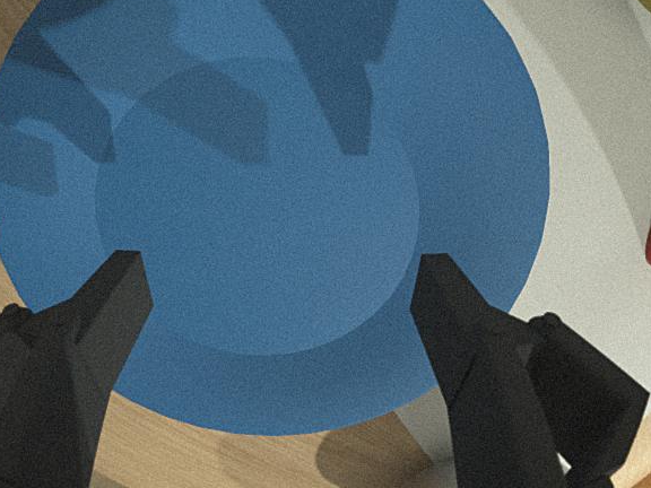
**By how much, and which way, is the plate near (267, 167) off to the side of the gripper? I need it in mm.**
left: 5 millimetres

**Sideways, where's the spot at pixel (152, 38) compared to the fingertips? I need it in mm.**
left: 39 millimetres

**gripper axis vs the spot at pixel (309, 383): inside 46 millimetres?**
no

